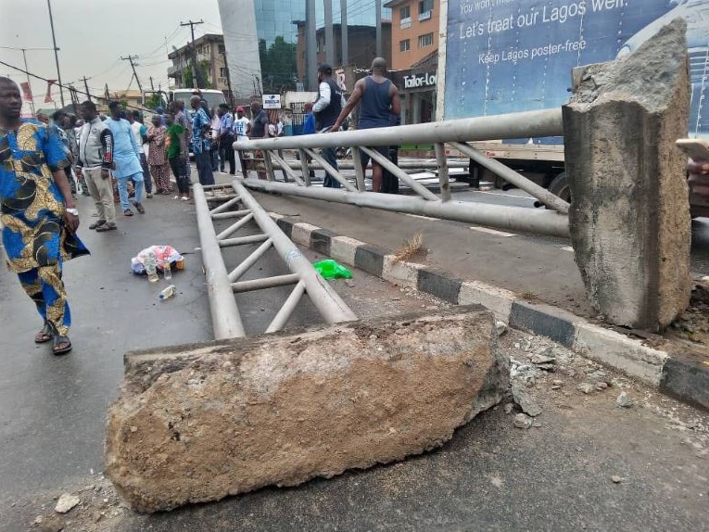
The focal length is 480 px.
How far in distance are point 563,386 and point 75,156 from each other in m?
12.8

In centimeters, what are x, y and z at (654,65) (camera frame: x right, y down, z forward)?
(138, -92, 221)

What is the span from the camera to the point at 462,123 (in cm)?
349

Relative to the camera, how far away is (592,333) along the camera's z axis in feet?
8.28

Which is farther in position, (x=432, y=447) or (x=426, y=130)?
(x=426, y=130)

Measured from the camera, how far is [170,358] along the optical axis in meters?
1.69

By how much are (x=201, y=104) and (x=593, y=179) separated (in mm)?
10208

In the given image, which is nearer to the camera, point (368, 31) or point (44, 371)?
point (44, 371)

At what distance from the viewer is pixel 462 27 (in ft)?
24.9

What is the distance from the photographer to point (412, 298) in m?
3.82

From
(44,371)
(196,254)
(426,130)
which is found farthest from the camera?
(196,254)

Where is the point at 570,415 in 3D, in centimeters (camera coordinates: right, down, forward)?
(97, 67, 216)

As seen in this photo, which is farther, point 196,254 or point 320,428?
point 196,254

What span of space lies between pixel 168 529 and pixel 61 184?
108 inches

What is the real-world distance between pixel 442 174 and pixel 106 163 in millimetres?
5635

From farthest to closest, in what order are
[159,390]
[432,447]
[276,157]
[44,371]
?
1. [276,157]
2. [44,371]
3. [432,447]
4. [159,390]

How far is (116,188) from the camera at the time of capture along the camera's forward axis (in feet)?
35.1

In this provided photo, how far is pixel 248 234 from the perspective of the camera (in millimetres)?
6517

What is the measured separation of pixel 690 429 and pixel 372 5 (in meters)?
54.0

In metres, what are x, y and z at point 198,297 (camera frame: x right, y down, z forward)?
(-1.43, 0.28, 4.42)

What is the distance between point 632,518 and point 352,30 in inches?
2252

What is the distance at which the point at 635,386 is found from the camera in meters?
2.31

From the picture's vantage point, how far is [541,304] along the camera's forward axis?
296 cm
